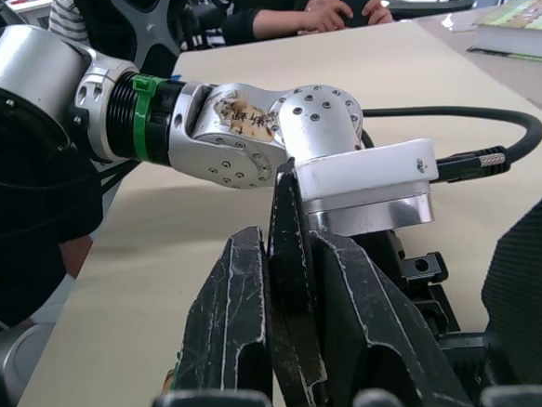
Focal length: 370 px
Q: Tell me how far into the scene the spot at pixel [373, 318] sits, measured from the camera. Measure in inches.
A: About 2.5 inches from the camera.
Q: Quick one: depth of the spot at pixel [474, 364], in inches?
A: It's about 4.7 inches away.
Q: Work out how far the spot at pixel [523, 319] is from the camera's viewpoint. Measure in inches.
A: Looks like 3.3 inches.
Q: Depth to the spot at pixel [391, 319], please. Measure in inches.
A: It's 2.5 inches away.
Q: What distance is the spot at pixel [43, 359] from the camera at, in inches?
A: Somewhere near 7.7 inches.
